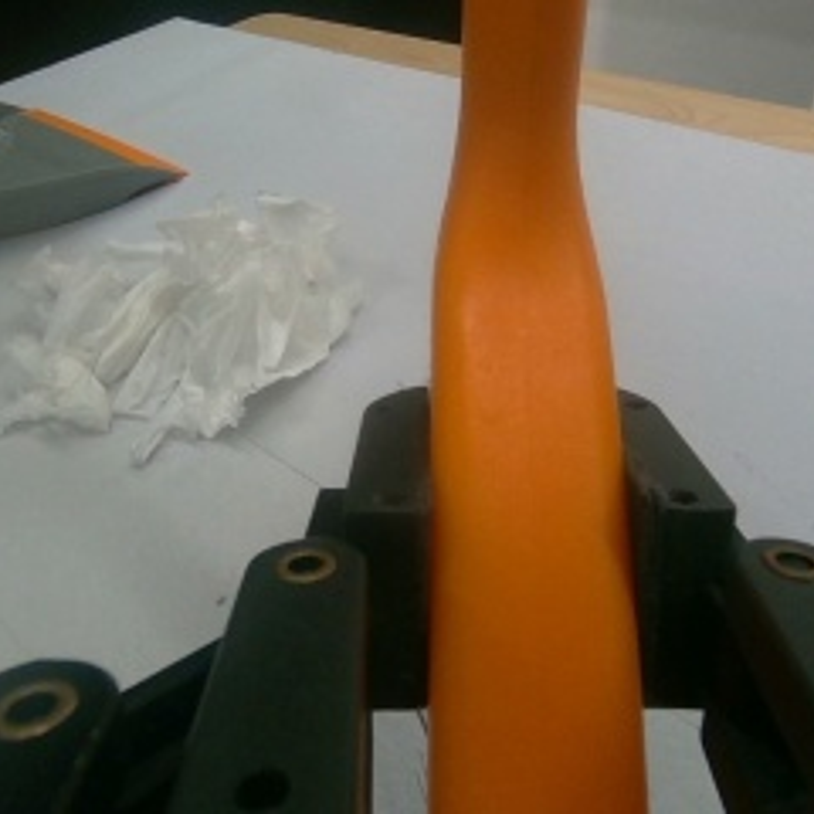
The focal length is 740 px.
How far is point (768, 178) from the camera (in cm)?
36.3
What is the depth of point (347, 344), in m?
0.29
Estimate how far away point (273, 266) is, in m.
0.28
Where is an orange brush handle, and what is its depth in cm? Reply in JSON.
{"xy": [537, 751], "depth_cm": 7.0}
